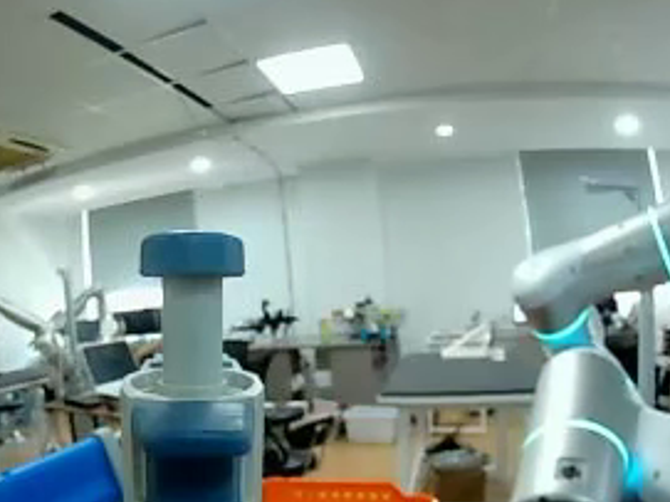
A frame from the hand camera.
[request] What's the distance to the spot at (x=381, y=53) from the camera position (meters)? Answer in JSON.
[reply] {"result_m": 3.3}
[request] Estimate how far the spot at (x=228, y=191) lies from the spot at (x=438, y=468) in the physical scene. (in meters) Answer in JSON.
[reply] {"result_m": 4.2}
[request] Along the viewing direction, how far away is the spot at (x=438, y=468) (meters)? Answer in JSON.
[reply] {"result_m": 2.4}
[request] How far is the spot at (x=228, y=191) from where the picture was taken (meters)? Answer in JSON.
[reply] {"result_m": 5.9}
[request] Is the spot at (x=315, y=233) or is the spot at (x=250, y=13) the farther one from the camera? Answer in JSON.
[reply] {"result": "spot at (x=315, y=233)"}
